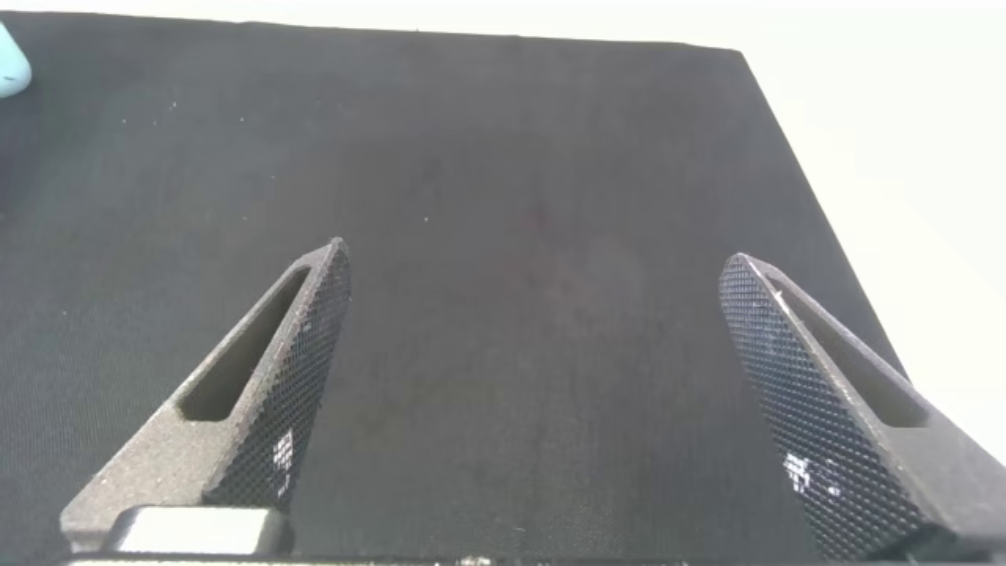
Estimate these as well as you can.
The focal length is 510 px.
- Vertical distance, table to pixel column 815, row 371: 22 cm
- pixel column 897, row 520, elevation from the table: 22 cm
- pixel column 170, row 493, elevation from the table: 23 cm
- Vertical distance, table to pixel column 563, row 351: 0 cm
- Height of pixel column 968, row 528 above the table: 23 cm
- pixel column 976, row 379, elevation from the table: 0 cm
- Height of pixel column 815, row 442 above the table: 21 cm
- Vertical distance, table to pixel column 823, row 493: 21 cm
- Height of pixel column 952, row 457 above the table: 23 cm
